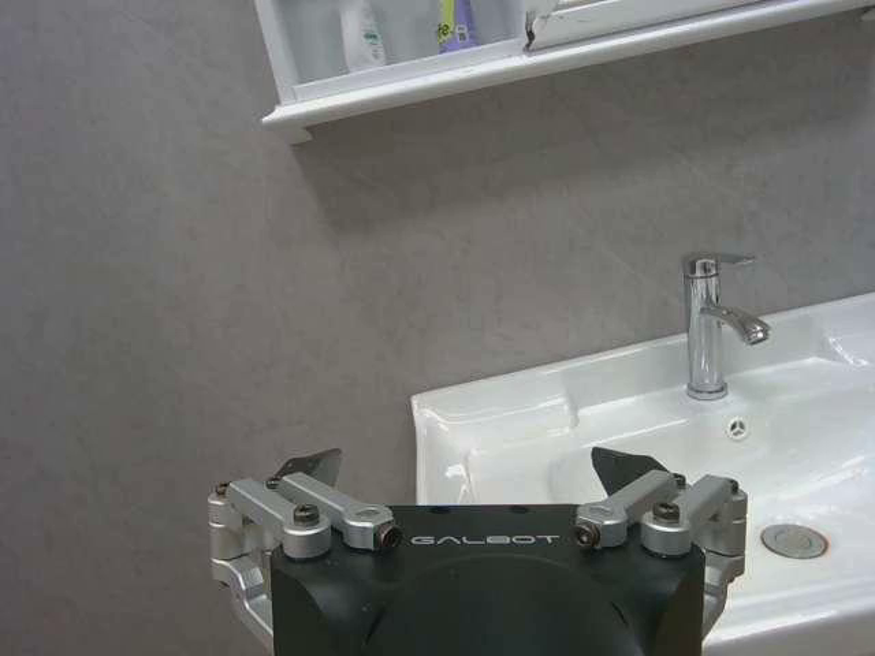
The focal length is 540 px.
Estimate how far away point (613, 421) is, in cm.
71.1
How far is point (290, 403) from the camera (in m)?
0.765
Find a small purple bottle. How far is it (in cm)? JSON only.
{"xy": [457, 33], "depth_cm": 59.3}
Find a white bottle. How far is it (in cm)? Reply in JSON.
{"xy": [362, 41], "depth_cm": 59.4}
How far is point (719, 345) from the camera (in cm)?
69.8
